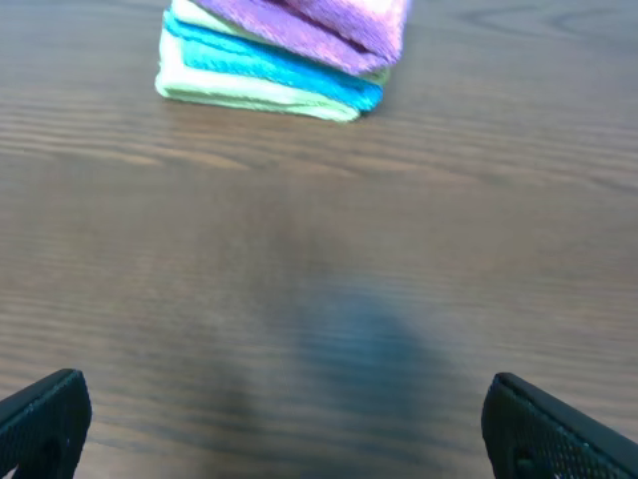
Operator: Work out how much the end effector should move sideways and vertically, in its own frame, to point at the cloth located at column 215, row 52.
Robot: left by 1.8 in, up by 2.3 in
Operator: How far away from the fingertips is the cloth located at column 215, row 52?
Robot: 10.6 in
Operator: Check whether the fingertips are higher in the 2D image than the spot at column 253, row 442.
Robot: yes
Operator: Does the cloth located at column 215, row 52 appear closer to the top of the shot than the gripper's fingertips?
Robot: yes
